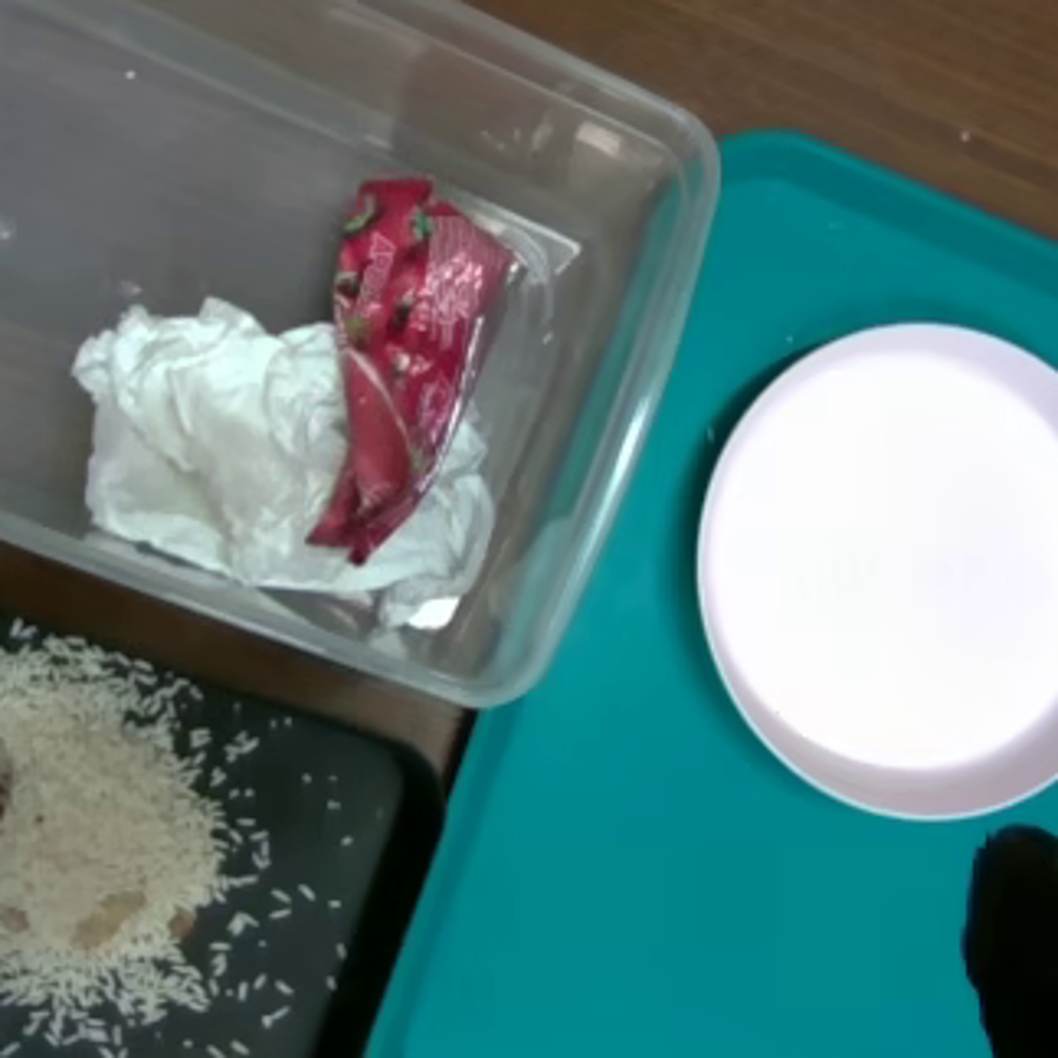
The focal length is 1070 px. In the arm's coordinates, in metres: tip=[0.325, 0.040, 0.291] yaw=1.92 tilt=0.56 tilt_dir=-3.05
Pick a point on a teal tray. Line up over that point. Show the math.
Teal tray: at (682, 925)
Where the gripper would land: (339, 665)
Error right in the picture ≈ 0.133 m
Error up in the picture ≈ -0.103 m
Picture right, in the arm's axes = (cos(yaw), sin(yaw)) = (cos(1.92), sin(1.92)) = (-0.342, 0.940)
Picture up, in the arm's axes = (-sin(yaw), cos(yaw)) = (-0.940, -0.342)
Move = error right · picture right + error up · picture up = 0.133 · (-0.342, 0.940) + (-0.103) · (-0.940, -0.342) = (0.051, 0.160) m
Goal = tip + move = (0.325, 0.040) + (0.051, 0.160) = (0.376, 0.200) m
Length of the move = √(0.051² + 0.160²) = 0.168 m
Lined up to begin with (within 0.02 m)? 0.168 ≥ 0.02, so no
